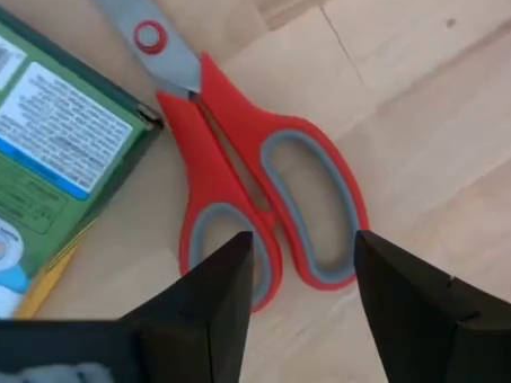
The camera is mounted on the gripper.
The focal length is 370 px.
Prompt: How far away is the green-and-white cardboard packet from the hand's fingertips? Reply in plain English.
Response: Estimated at 3.6 inches.

